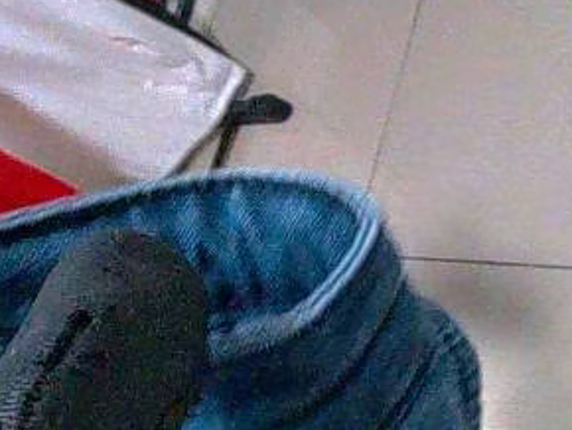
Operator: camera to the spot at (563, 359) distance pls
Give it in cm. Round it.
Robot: 79 cm
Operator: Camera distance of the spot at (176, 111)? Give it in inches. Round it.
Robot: 53 in
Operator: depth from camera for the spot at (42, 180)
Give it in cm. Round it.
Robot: 119 cm
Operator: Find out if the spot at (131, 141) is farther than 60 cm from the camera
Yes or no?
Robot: yes
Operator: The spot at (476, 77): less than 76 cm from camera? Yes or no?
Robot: no
